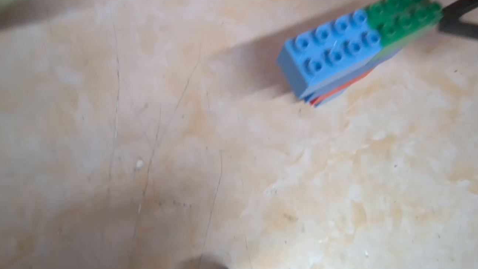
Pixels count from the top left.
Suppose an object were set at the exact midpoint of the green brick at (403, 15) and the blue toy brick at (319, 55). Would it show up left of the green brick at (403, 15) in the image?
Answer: yes
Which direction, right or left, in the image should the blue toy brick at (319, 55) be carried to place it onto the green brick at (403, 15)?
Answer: right
